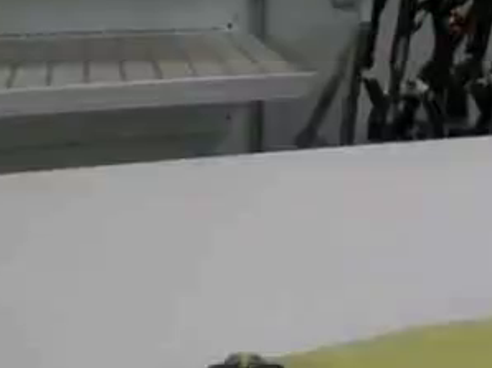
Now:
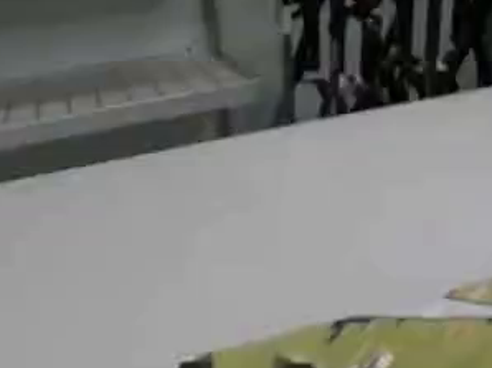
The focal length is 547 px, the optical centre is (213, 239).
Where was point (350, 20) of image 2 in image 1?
[421, 16]
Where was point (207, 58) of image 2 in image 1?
[250, 38]
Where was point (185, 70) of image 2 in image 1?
[225, 49]
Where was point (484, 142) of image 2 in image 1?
out of view
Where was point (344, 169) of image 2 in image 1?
[479, 224]
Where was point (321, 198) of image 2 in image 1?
[460, 272]
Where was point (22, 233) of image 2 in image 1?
[9, 268]
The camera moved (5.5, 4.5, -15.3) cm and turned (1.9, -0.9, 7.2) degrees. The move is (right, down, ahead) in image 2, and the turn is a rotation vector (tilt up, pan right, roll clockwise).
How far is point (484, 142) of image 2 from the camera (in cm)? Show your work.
In image 1: out of view, so can't triangulate
Estimated depth ≈ 52.2 cm
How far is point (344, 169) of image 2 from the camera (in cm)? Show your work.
In image 1: (479, 224)
Lens distortion: small
Without the rotation = (479, 224) rotated by (-1.9, 0.9, -7.2) degrees = (486, 208)
Parallax in x = 486 - 344 = 142 px
Pixels from centre = 486 - 213 = 273 px
Depth = (focal length × move right - pixels from centre × move ahead) / parallax = (547 × 5.5 - 273 × (-15.3)) / 142 = (3008.5 - (-4176.9)) / 142 = 7185.4 / 142 = 50.6 cm
